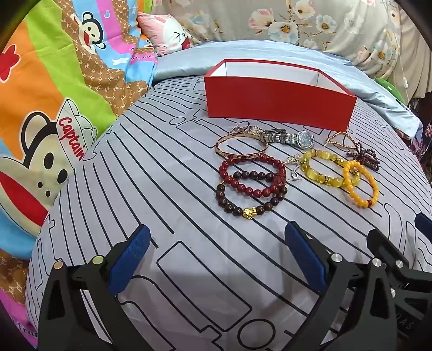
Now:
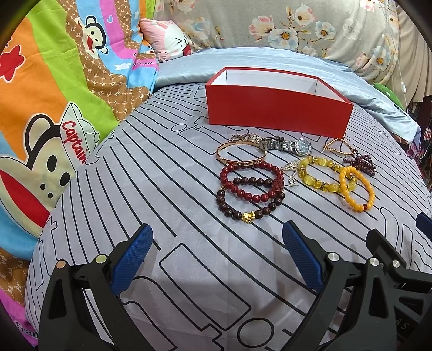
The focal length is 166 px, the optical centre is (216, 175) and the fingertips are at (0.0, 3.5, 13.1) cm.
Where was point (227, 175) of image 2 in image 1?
[227, 168]
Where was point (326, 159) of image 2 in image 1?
[329, 153]
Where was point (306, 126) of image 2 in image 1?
[309, 119]
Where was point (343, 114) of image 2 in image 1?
[345, 107]
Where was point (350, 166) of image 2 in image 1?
[354, 160]
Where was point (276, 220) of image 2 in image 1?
[279, 216]
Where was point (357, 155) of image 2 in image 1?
[360, 149]
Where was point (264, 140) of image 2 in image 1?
[265, 133]
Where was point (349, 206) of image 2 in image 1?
[353, 202]
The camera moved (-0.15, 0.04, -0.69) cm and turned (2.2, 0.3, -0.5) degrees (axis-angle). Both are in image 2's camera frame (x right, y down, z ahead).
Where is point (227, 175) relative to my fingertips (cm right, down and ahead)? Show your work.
Same point in image 1: (227, 168)
Lens distortion: small
With the camera's turn undone = (227, 168) rotated by (-2.2, -0.3, 0.5) degrees = (226, 174)
Shift in x = 226 - 227 = -1 px, too small to triangulate
Depth ≈ 18.2 cm
Right of the camera = (x - centre x) × depth / focal length = (227 - 216) × 18.2 / 166 = 1.2 cm
Down from the camera = (y - centre y) × depth / focal length = (175 - 175) × 18.2 / 166 = 0.0 cm
Offset = (right, down, depth) - fingertips = (1.2, 0.0, 18.2) - (0.0, 3.5, 13.1) = (1.2, -3.5, 5.1) cm
Between the fingers? no
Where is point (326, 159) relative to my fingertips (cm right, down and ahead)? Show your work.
Same point in image 1: (329, 153)
Lens distortion: too large to triangulate
Depth ≈ 17.7 cm
Right of the camera ≈ 14.0 cm
Down from the camera ≈ -2.0 cm
Offset = (right, down, depth) - fingertips = (14.0, -2.0, 17.7) - (0.0, 3.5, 13.1) = (14.0, -5.5, 4.6) cm
Between the fingers? no
